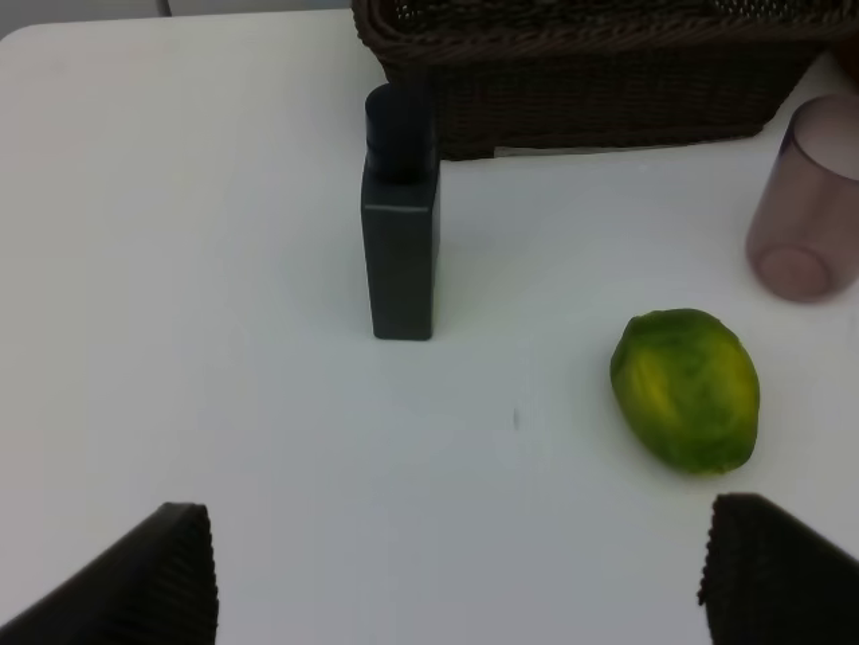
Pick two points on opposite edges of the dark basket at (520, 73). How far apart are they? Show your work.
Actual size ≈ 24.5 cm
Edges: (391, 79), (797, 79)
Size in pixels = 797 − 391 = 406 px
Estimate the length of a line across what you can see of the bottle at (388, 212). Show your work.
Actual size ≈ 3.4 cm
Edges: (361, 212), (438, 212)
Size in pixels = 438 − 361 = 77 px
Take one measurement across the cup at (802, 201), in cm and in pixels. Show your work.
Actual size ≈ 10.8 cm
Edges: (802, 105), (802, 300)
Size in pixels = 300 − 105 = 195 px
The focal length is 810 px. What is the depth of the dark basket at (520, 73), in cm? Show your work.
Depth = focal length × actual size ÷ size in pixels = 810 × 24.5 ÷ 406 = 48.9 cm
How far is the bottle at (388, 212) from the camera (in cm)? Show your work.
Depth = focal length × actual size ÷ size in pixels = 810 × 3.4 ÷ 77 = 35.8 cm
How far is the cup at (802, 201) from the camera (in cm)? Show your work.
Depth = focal length × actual size ÷ size in pixels = 810 × 10.8 ÷ 195 = 44.9 cm
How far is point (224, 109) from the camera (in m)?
0.59
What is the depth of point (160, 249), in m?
0.51
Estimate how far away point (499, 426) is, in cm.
42.2
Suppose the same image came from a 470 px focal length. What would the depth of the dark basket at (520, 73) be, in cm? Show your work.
Depth = focal length × actual size ÷ size in pixels = 470 × 24.5 ÷ 406 = 28.4 cm
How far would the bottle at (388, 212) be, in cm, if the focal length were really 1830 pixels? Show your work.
Depth = focal length × actual size ÷ size in pixels = 1830 × 3.4 ÷ 77 = 80.8 cm
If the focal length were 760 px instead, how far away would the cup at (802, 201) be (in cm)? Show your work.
Depth = focal length × actual size ÷ size in pixels = 760 × 10.8 ÷ 195 = 42.1 cm
